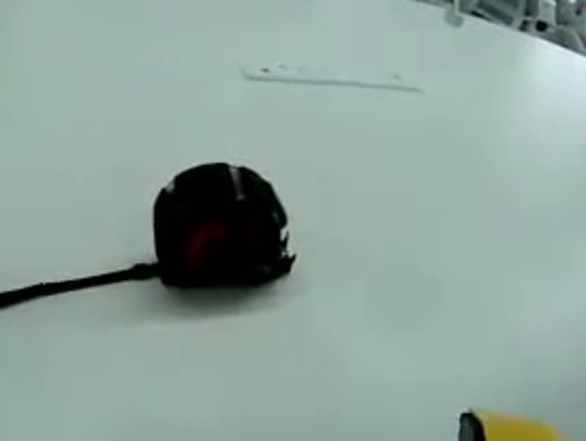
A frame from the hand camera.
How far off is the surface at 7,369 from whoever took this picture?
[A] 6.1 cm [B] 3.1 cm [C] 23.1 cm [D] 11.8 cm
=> [C] 23.1 cm
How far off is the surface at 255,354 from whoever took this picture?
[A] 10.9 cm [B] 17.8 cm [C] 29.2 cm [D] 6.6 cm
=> [C] 29.2 cm
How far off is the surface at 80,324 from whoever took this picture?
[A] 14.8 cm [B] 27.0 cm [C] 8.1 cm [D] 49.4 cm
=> [B] 27.0 cm
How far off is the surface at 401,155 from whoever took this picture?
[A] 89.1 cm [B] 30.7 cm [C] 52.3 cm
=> [C] 52.3 cm
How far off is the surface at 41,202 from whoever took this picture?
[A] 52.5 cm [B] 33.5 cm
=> [B] 33.5 cm
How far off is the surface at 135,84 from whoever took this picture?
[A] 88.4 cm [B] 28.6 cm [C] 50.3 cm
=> [C] 50.3 cm
